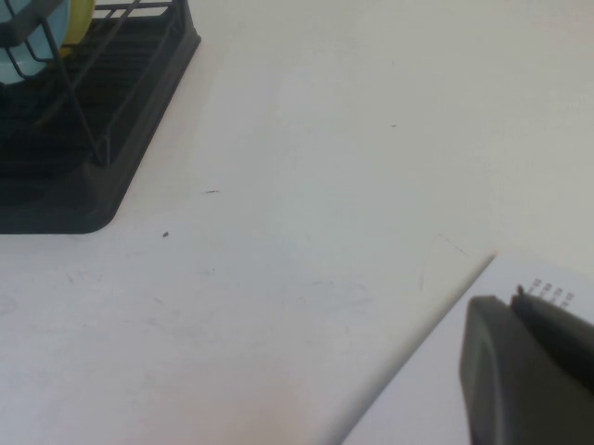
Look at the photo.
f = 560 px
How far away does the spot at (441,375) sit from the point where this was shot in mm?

I'd say 249 mm.

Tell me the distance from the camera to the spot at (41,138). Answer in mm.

Approximately 385 mm.

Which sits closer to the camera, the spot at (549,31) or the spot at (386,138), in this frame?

The spot at (386,138) is the nearer one.

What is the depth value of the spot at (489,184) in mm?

That's 360 mm.

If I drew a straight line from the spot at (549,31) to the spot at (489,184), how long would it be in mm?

About 240 mm, straight-line.

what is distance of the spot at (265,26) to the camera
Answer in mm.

566 mm or so.

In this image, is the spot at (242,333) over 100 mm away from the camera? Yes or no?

yes

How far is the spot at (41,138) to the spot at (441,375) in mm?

approx 300 mm

